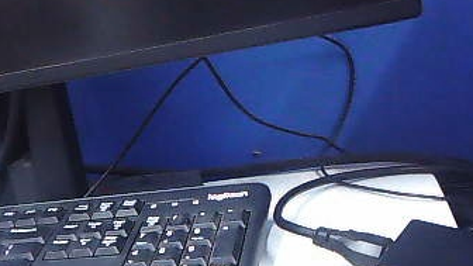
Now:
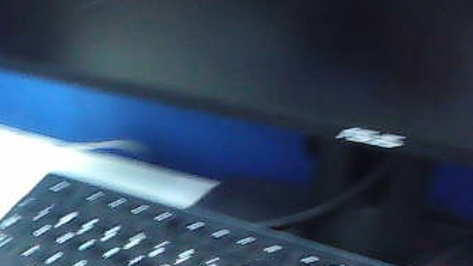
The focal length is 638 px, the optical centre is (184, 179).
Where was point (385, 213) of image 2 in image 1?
[35, 162]
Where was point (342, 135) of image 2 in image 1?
out of view
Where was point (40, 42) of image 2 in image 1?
out of view
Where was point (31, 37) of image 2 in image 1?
out of view
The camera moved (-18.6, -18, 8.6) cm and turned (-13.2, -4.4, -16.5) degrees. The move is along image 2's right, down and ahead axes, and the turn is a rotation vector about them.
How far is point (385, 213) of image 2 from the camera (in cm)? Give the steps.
Same point in image 1: (35, 162)
Lens distortion: small
Without the rotation = (35, 162) rotated by (13.2, 4.4, 16.5) degrees = (113, -22)
Parallax in x = 113 - 385 = -272 px
Pixels from centre = 113 - 184 = -71 px
Depth = (focal length * move right - pixels from centre * move ahead) / parallax = (638 * (-18.6) - (-71) * 8.6) / (-272) = (-11866.8 - (-610.6)) / (-272) = -11256.2 / (-272) = 41.4 cm
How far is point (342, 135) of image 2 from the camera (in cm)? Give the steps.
Same point in image 1: out of view, so can't triangulate
Estimated depth ≈ 35.8 cm
